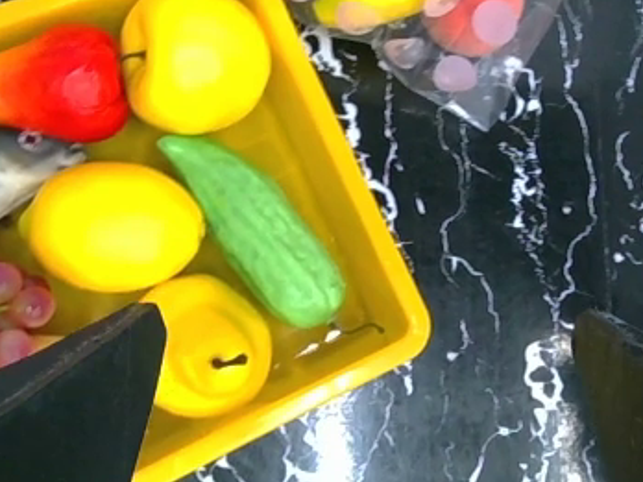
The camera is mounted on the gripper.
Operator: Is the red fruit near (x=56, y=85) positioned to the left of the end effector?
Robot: yes
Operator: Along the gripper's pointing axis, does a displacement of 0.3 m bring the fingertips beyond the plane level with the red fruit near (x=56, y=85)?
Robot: yes
